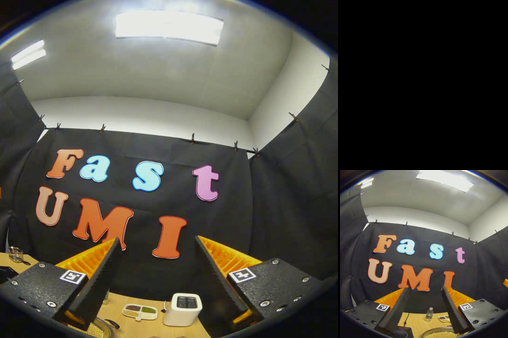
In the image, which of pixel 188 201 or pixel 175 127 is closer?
pixel 188 201

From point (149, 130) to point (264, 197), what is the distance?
151.3cm

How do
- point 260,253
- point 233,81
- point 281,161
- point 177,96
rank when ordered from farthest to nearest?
point 177,96
point 233,81
point 281,161
point 260,253

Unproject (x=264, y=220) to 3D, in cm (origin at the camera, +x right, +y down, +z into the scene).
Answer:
(55.2, 30.8, 70.4)

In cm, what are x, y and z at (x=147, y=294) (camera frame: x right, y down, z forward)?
(-8.5, 71.4, 52.7)

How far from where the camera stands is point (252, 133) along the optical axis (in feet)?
6.450

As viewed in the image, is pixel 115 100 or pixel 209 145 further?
pixel 115 100

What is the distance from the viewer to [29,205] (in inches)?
27.90

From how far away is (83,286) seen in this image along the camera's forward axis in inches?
1.97

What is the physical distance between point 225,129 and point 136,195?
169.8cm

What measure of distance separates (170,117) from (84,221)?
70.01 inches

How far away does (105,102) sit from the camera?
2.050 m

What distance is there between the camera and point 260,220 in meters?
0.733

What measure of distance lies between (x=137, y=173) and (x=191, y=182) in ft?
1.026

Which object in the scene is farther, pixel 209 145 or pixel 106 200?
pixel 209 145

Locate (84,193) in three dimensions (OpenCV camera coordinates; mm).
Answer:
(-492, 150, 790)

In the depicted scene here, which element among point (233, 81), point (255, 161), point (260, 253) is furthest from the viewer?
point (233, 81)

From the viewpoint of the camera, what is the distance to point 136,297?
0.509 metres

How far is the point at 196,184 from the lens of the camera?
850mm

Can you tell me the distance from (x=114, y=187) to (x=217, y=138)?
152.3 cm

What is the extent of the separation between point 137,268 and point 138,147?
2.620 feet

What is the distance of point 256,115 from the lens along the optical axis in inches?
73.58

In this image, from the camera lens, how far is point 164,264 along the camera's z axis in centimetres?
62.3
